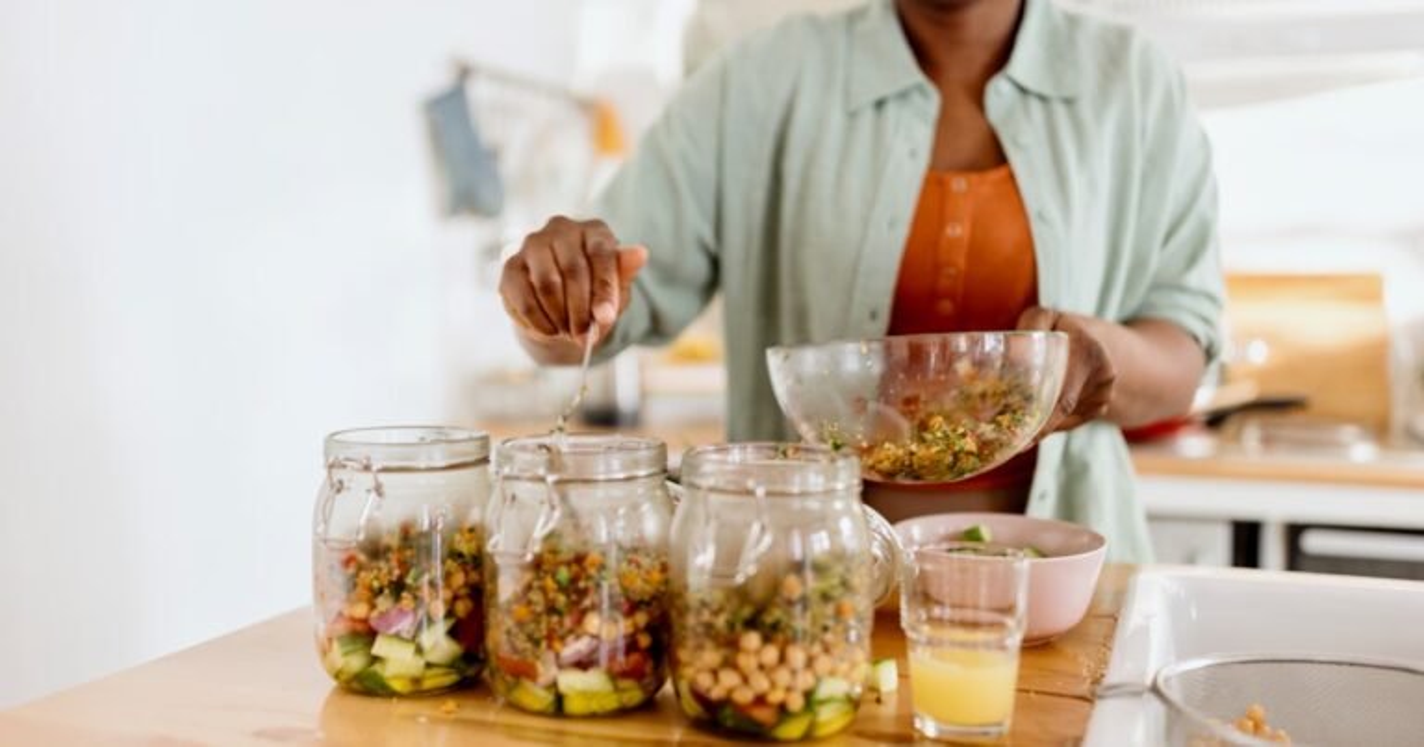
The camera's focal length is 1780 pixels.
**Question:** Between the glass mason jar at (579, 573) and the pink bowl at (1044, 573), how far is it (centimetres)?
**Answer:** Roughly 33.5 centimetres.

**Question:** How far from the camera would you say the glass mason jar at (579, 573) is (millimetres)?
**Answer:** 1104 millimetres from the camera.

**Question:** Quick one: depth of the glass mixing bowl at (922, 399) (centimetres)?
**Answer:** Roughly 126.6 centimetres.

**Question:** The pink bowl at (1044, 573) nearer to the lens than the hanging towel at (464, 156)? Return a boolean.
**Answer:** True

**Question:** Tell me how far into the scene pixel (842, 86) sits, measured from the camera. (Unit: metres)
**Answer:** About 1.708 metres.

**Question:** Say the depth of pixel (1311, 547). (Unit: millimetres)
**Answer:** Around 2383 millimetres.

